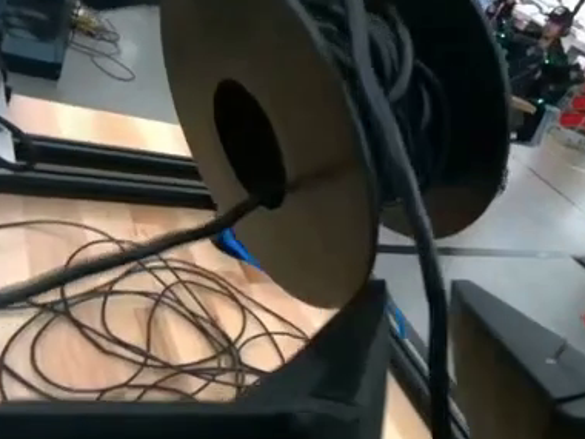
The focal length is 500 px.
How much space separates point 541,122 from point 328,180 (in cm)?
375.6

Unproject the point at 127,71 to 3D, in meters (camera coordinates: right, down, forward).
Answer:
(-0.870, -0.794, 2.821)

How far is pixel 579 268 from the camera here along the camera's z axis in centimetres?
317.3

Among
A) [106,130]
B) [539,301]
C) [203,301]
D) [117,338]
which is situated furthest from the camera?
[539,301]

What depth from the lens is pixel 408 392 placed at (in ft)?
1.430

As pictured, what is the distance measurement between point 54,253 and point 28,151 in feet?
0.388

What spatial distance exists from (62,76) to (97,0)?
258.6cm

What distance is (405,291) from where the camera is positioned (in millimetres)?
2092

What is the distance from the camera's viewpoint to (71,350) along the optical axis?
0.358 meters

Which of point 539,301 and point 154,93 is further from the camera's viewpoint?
point 154,93

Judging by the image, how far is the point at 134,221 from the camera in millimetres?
494

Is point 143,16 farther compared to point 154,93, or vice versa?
point 143,16

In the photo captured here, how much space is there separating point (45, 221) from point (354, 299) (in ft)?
1.365

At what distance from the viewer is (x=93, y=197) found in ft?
1.618

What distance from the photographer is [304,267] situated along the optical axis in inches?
4.33

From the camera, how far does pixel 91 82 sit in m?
2.532

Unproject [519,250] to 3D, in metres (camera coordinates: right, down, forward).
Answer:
(1.455, 0.198, 3.004)

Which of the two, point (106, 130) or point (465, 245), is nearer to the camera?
point (106, 130)

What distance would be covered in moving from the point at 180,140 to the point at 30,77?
6.640 ft

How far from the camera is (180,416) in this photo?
0.116ft

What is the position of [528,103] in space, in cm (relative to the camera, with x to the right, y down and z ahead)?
(160.8, -79.0, 317.6)

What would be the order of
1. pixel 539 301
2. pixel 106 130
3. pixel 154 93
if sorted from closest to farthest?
pixel 106 130
pixel 539 301
pixel 154 93

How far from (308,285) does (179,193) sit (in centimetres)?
44.0
